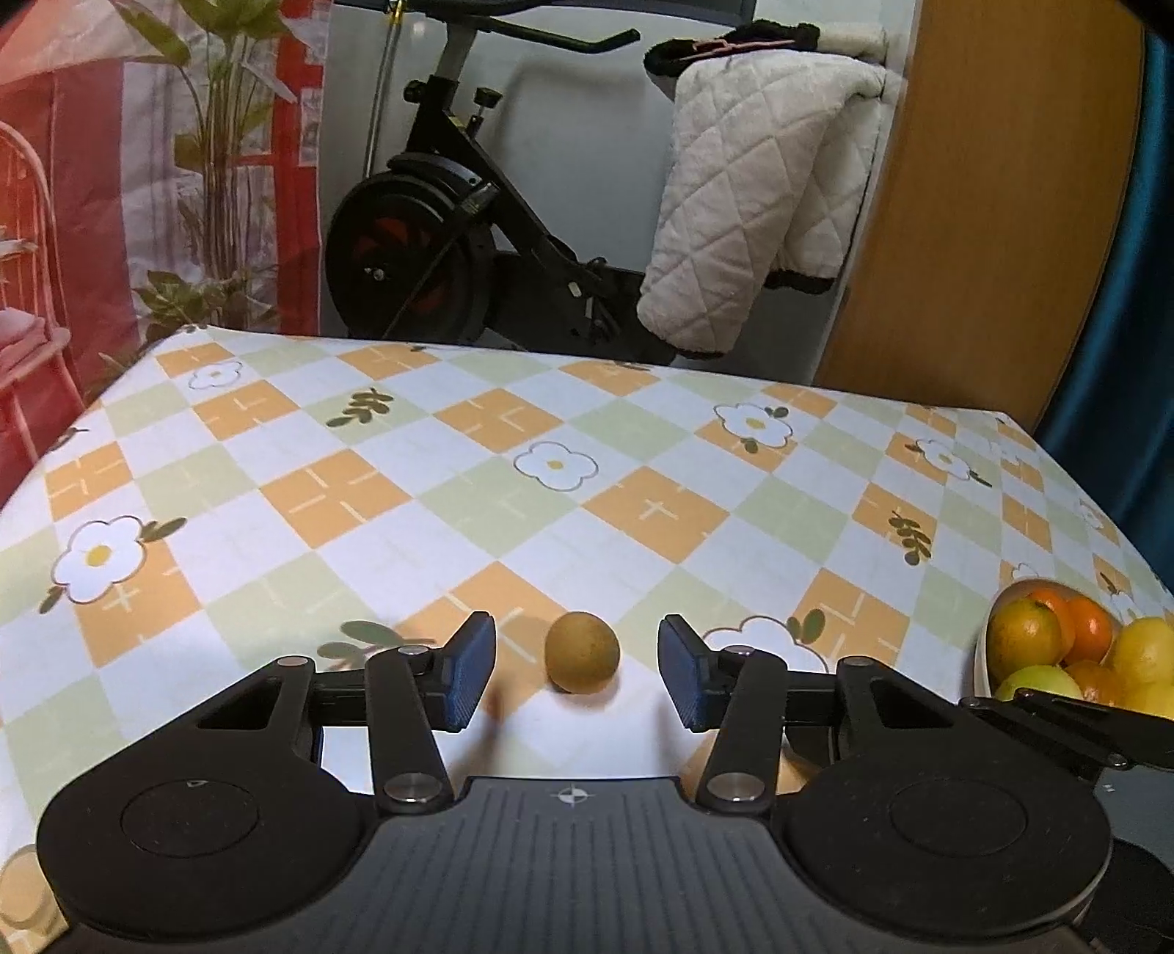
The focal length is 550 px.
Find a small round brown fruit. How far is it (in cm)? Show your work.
Position in the image: (580, 643)
Edge pixels: (582, 612), (582, 693)
Span in the image = 693 - 612 = 81 px
Actual span: about 2.8 cm
Distance = focal length * actual span / span in the image = 550 * 2.8 / 81 = 19.0 cm
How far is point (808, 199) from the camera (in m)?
0.642
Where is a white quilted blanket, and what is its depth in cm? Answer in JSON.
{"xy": [772, 147], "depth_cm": 57.9}
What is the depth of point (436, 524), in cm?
23.8
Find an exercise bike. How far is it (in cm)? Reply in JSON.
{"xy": [413, 263], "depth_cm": 104.9}
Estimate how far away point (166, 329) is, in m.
0.618
